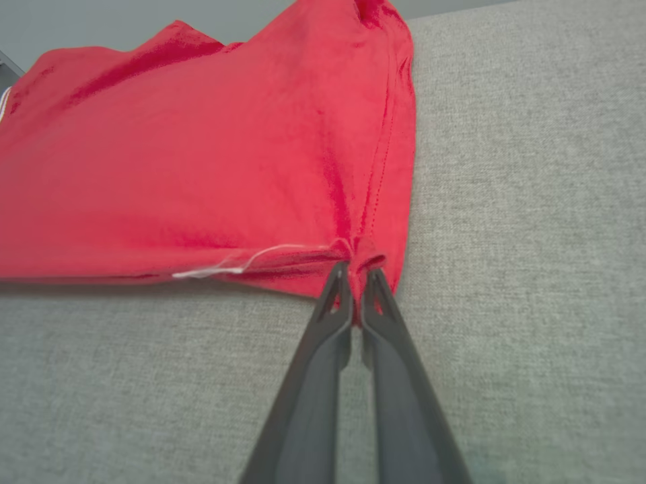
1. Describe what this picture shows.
A gripper with two dark fingers pinches the corner of a red piece of cloth lying on a grey fabric-like surface.
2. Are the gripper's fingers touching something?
Yes, they are pinching the edge of a red cloth.
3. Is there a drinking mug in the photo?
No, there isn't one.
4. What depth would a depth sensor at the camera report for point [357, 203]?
About 12.8 centimeters.
